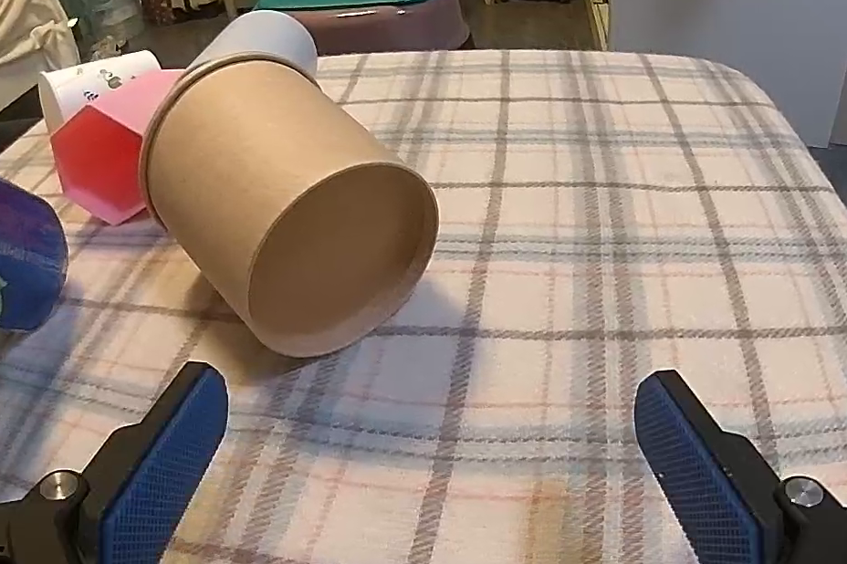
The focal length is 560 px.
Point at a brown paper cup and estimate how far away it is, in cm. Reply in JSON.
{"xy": [308, 226], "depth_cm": 15.6}
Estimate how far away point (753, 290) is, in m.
0.190
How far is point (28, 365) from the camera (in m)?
0.190
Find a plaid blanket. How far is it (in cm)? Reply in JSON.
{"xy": [431, 539], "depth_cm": 13.2}
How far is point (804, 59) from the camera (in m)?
1.054
